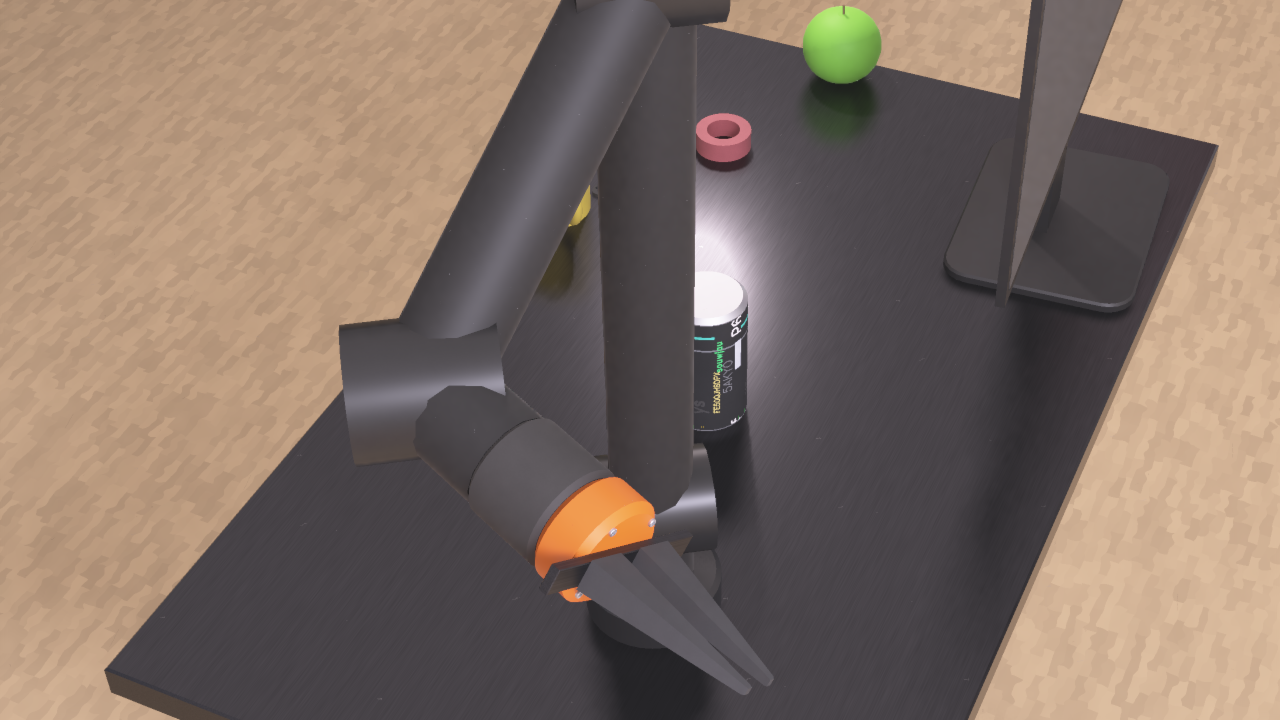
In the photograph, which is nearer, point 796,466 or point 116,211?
point 796,466

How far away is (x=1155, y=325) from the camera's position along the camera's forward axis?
2799 millimetres

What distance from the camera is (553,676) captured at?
4.794ft

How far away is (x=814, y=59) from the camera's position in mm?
1985

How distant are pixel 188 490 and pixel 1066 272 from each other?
4.253ft

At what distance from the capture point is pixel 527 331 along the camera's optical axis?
174.7 centimetres

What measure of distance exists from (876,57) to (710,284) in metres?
0.492

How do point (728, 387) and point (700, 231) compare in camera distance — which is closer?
point (728, 387)

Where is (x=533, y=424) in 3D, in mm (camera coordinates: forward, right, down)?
(1042, -55, 33)

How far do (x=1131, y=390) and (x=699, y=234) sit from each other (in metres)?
1.063

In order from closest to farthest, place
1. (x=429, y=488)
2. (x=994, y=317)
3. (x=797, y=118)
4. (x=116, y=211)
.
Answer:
(x=429, y=488)
(x=994, y=317)
(x=797, y=118)
(x=116, y=211)

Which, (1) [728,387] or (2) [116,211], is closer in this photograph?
(1) [728,387]

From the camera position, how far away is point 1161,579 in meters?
2.450

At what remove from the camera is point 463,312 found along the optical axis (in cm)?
106.6

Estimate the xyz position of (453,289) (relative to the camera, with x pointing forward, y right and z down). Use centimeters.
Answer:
(106.6, -9.9, -3.7)

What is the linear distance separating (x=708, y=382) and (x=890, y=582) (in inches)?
8.64

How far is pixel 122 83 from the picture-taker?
3.314 meters

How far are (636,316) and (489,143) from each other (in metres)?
0.212

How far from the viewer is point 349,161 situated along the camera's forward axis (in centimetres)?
313.5

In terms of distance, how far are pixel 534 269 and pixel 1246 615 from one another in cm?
157.7

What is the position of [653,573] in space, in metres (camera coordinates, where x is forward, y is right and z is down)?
(1.024, 0.007, 0.109)

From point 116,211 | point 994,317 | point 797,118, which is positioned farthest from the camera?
point 116,211

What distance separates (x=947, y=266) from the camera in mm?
1785
